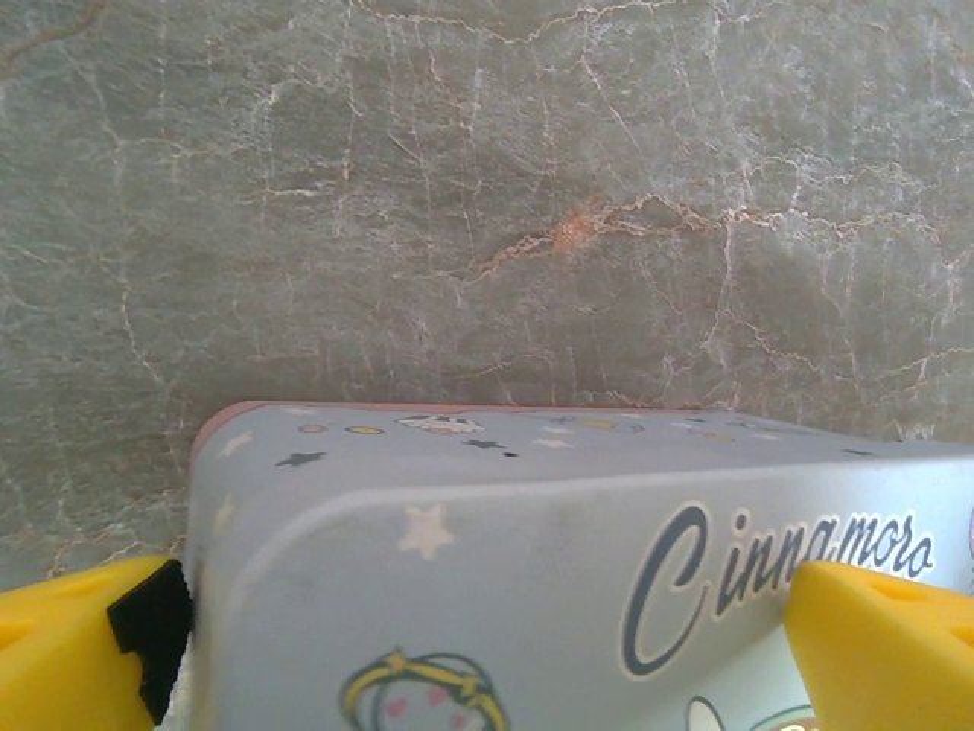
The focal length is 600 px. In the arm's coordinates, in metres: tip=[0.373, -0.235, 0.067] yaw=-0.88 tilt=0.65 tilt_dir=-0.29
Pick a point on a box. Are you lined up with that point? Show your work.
Box: pixel (502, 579)
Going straight down, the gripper lands at: (487, 588)
Gap right in the picture ≈ -0.012 m (as if seen from straight overhead; perspective puts the point's pixel right of the landing spot)
Gap up in the picture ≈ 0.014 m
Picture right, in the arm's axes = (cos(yaw), sin(yaw)) = (cos(-0.88), sin(-0.88)) = (0.637, -0.771)
Picture up, in the arm's axes = (-sin(yaw), cos(yaw)) = (0.771, 0.637)
Move = gap right * picture right + gap up * picture up = -0.012 * (0.637, -0.771) + 0.014 * (0.771, 0.637) = (0.003, 0.018) m
Goal = tip + move = (0.373, -0.235) + (0.003, 0.018) = (0.376, -0.217) m
Length of the move = sqrt(0.003^2 + 0.018^2) = 0.018 m
Lined up (within 0.02 m)? 0.018 < 0.02, so yes
